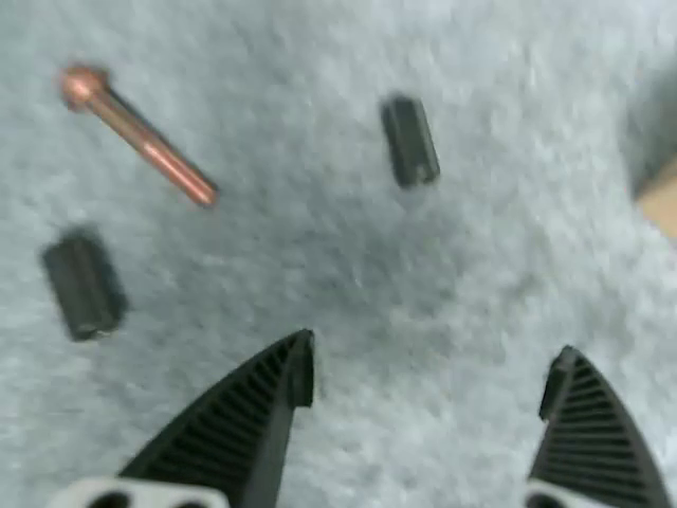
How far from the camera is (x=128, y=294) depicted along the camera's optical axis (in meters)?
0.177

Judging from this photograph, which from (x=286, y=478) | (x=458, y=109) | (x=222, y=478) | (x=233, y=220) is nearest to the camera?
(x=222, y=478)

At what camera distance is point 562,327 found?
0.191 metres

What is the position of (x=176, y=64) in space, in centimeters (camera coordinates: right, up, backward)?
(-7.3, 8.0, -20.1)

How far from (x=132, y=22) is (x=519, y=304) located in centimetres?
19.9

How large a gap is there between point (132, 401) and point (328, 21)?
0.175 m

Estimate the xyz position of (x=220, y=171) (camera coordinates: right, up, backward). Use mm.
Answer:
(-52, 33, -192)

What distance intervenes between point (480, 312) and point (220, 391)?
0.121m

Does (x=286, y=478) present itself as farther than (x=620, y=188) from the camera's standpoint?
No

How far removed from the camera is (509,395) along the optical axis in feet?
0.598

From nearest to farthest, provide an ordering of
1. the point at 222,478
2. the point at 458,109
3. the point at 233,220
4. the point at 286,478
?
1. the point at 222,478
2. the point at 286,478
3. the point at 233,220
4. the point at 458,109

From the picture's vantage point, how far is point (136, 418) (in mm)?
168

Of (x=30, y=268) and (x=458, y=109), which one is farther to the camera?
(x=458, y=109)

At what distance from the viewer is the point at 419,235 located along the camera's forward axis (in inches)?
7.68

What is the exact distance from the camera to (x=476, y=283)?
0.192m

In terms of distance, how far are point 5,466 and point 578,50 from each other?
287mm

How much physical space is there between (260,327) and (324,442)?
0.047 m

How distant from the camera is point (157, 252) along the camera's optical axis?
0.182m

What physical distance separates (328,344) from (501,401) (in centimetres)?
6.9

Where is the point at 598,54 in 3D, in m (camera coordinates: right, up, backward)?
(0.117, 0.094, -0.226)

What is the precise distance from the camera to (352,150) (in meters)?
0.201

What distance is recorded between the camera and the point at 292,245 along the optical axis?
0.188m

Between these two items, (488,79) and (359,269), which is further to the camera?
(488,79)
